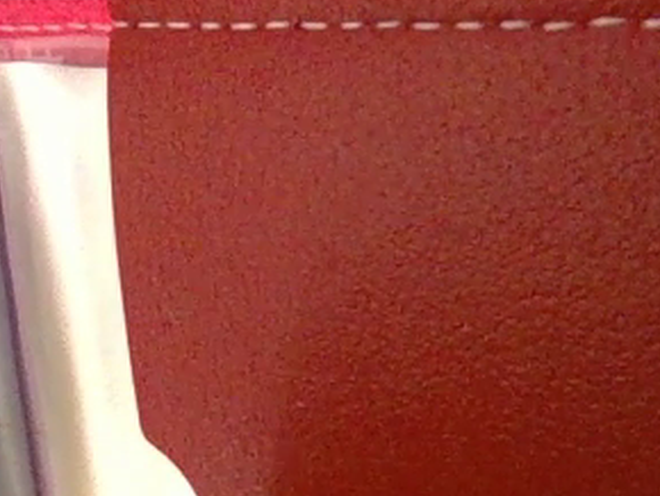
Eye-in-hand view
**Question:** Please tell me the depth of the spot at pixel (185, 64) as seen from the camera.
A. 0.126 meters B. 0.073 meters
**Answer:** B

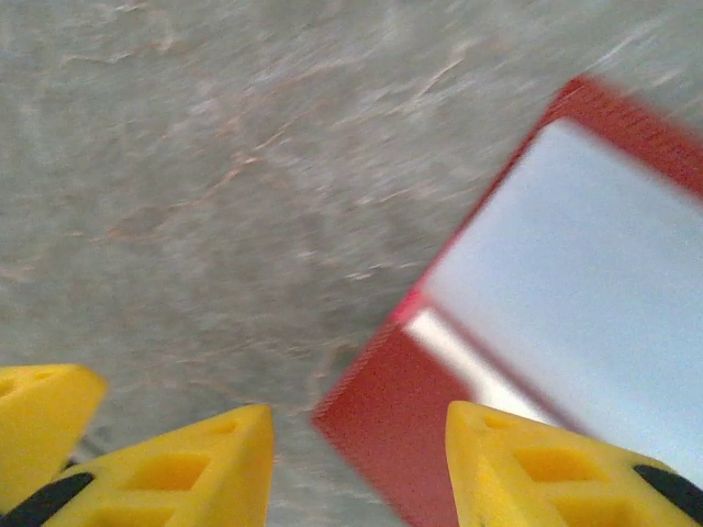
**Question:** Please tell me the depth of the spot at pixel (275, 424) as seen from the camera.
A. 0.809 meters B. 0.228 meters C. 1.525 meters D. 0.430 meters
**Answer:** B

